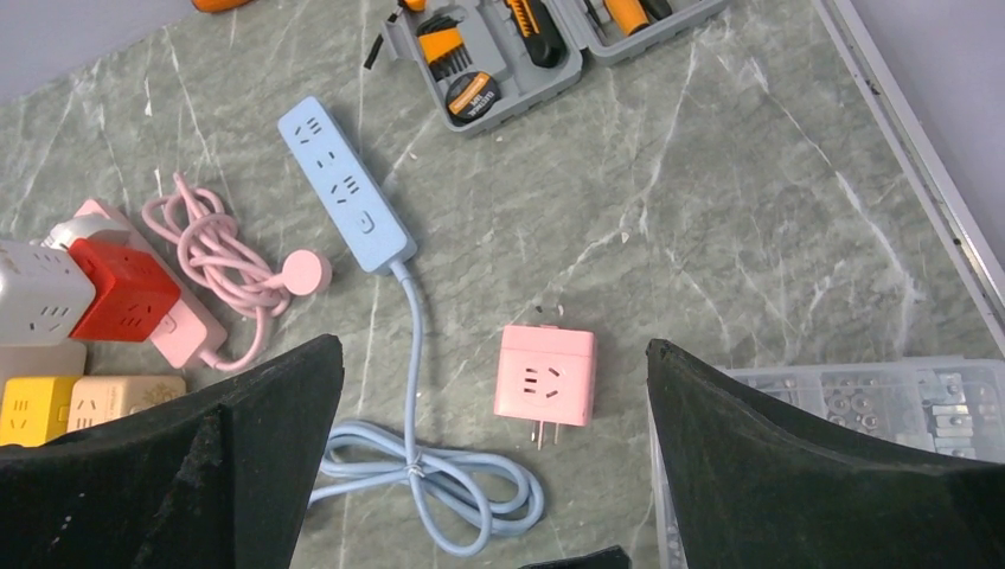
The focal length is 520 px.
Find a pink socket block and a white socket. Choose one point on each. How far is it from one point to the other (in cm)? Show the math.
Pink socket block: at (549, 355), depth ≈ 32.8 cm
White socket: at (46, 289), depth ≈ 34.6 cm
Difference in the image plane ≈ 34.3 cm
Depth difference = 34.6 - 32.8 = 1.8 cm
Total distance = √(difference in the image plane² + depth difference²) = √(34.3² + 1.8²) = 34.3 cm
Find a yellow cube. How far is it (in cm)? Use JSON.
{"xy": [36, 396], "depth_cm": 40.4}
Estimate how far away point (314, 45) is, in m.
0.494
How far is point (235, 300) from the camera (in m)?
0.418
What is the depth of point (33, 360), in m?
0.439
